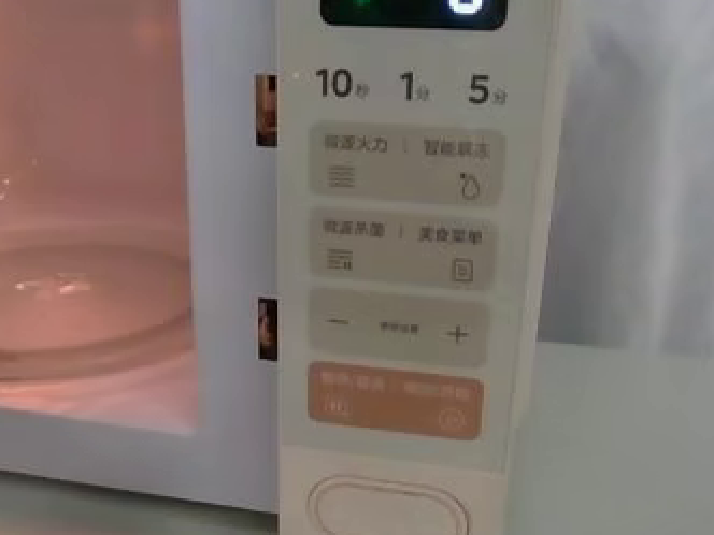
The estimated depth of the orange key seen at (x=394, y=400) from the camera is 28.1 cm.
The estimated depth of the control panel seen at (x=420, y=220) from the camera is 26.1 cm.
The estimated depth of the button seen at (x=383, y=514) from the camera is 29.6 cm.
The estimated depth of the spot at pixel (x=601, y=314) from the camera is 63.6 cm.
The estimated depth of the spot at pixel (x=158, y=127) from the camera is 61.5 cm.
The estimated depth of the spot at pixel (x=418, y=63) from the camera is 24.7 cm.
